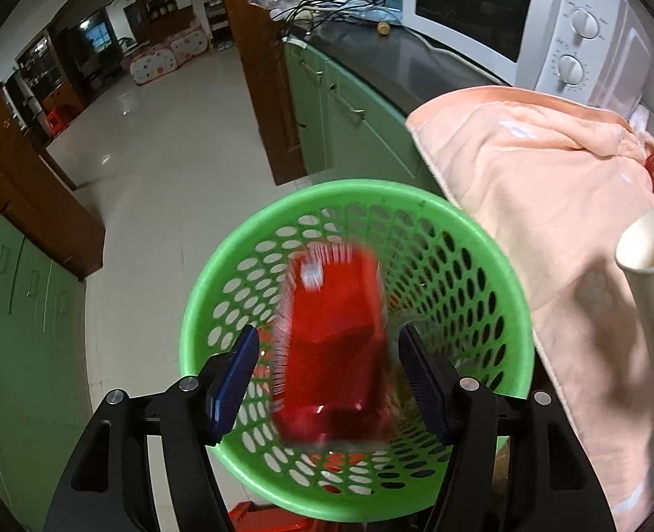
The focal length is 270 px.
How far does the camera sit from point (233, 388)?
0.262 feet

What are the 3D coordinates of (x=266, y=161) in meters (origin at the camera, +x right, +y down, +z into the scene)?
(-0.311, -0.530, 1.285)

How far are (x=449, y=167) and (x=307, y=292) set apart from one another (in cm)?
18.5

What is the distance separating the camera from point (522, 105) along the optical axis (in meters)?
0.21

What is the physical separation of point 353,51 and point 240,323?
43.0cm

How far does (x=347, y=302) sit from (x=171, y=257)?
3.877 feet

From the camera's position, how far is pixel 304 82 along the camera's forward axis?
2.002 ft

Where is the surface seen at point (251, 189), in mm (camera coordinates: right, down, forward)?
(-357, -360, 1202)

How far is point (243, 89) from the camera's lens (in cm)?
174.6

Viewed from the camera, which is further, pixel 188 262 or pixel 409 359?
pixel 188 262

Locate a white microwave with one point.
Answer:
(547, 30)

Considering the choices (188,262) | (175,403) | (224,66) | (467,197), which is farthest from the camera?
(224,66)

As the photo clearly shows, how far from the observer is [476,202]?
205mm

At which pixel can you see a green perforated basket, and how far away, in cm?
[494,285], 19.2 cm

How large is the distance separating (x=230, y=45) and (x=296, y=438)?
13.313 ft

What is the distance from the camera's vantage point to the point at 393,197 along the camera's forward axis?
22.5cm

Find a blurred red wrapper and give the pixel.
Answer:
(332,351)

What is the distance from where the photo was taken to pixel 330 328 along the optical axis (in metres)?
0.10

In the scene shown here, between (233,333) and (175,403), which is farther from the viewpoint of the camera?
(233,333)

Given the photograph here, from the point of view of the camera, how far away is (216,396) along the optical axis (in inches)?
2.72
